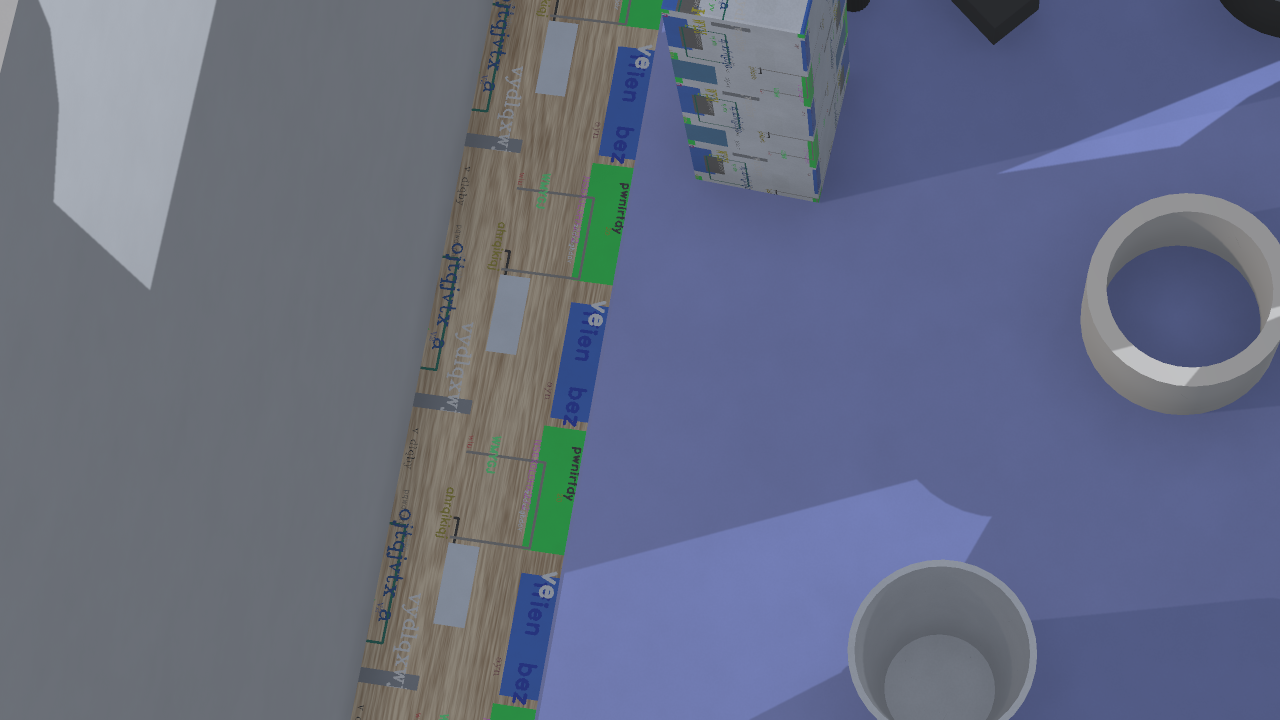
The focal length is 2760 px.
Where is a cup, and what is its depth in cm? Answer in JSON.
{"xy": [942, 645], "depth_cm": 127.9}
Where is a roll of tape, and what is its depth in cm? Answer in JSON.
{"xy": [1199, 231], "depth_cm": 130.7}
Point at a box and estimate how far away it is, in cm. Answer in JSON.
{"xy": [760, 89], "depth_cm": 122.8}
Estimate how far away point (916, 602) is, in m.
1.237
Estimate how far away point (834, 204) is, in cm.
135.2
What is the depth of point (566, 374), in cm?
222.6
